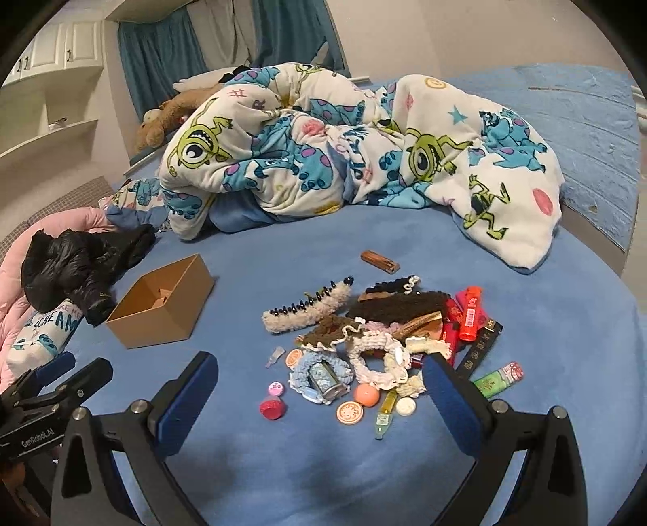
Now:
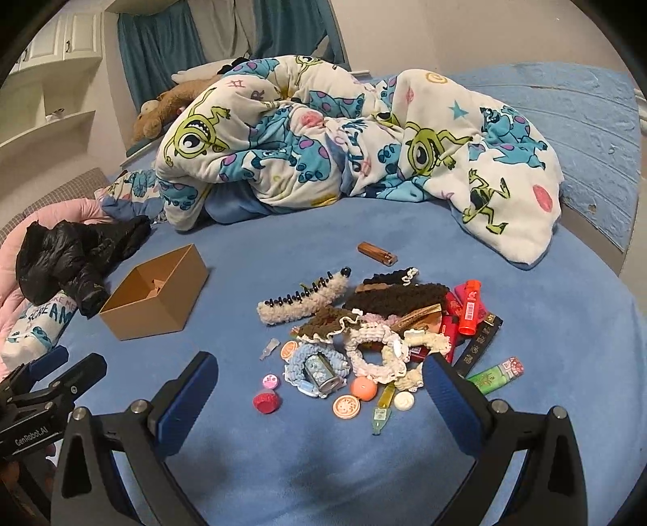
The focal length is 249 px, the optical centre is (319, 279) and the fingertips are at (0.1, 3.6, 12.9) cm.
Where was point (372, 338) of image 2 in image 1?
[374, 346]
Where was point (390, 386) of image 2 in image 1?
[392, 392]
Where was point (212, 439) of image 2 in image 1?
[219, 443]
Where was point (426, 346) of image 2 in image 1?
[427, 352]
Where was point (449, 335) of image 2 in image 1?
[450, 341]
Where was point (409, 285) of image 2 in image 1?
[411, 293]
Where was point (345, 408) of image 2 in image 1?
[348, 414]
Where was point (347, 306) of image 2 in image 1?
[350, 315]
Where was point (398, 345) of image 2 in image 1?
[399, 352]
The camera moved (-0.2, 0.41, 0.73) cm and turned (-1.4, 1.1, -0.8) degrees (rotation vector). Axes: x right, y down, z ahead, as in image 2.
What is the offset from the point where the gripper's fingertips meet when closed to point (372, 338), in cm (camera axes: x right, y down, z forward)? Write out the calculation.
Same point in image 1: (374, 346)
Lens distortion: small
Without the rotation = (374, 346) rotated by (1.4, -1.1, 0.8) degrees = (368, 340)
Parallax in x = 368 - 372 = -4 px, too small to triangulate
Estimated depth ≈ 23.2 cm
Right of the camera ≈ 5.1 cm
Down from the camera ≈ 5.7 cm
Offset = (right, down, depth) - fingertips = (5.1, 5.7, 23.2) - (0.1, 3.6, 12.9) = (5.0, 2.1, 10.3) cm
Between the fingers? no
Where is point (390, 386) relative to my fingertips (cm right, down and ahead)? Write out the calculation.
Same point in image 1: (392, 392)
Lens distortion: too large to triangulate
Estimated depth ≈ 20.9 cm
Right of the camera ≈ 6.6 cm
Down from the camera ≈ 10.0 cm
Offset = (right, down, depth) - fingertips = (6.6, 10.0, 20.9) - (0.1, 3.6, 12.9) = (6.5, 6.4, 8.0) cm
Between the fingers? no
